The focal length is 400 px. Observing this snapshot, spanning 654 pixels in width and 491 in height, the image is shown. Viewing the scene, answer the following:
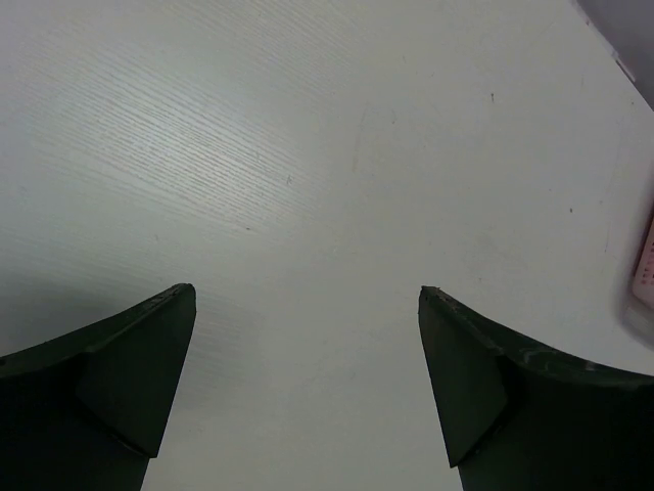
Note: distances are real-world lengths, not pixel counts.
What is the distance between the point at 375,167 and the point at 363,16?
0.421 ft

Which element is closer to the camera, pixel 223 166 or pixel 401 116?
pixel 223 166

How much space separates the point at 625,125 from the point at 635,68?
0.088m

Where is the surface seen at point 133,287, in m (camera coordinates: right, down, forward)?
(-0.129, 0.027, 0.278)

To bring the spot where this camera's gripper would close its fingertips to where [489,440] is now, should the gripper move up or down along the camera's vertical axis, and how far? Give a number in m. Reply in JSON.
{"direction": "down", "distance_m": 0.025}

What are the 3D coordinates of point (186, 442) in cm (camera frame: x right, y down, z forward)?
(-10.3, 14.9, 30.7)

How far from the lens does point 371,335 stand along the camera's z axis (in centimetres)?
38.3

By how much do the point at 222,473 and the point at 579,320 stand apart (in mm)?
512

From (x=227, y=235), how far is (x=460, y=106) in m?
0.273

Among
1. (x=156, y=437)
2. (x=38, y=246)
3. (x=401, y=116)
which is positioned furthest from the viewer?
(x=401, y=116)

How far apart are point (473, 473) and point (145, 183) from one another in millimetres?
258

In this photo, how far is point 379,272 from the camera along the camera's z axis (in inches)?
14.95

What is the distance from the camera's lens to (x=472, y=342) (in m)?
0.095

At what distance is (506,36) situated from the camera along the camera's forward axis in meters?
0.431

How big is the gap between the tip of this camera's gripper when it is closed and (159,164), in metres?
0.183

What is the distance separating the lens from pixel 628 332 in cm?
63.4

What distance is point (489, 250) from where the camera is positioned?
17.79 inches

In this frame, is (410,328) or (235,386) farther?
(410,328)

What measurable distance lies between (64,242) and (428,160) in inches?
12.45

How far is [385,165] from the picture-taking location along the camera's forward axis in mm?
371

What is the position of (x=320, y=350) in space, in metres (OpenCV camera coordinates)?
(0.001, 0.090, 0.357)

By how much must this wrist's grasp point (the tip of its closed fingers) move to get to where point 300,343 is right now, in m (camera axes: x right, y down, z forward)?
(-0.010, 0.064, 0.197)

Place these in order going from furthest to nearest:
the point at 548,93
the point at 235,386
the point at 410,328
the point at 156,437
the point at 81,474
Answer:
the point at 548,93
the point at 410,328
the point at 235,386
the point at 156,437
the point at 81,474

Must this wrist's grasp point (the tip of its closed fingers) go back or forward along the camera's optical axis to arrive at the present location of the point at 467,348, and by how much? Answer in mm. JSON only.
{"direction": "back", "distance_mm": 51}

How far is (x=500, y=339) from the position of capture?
9.2cm

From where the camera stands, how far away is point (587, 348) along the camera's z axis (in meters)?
0.577
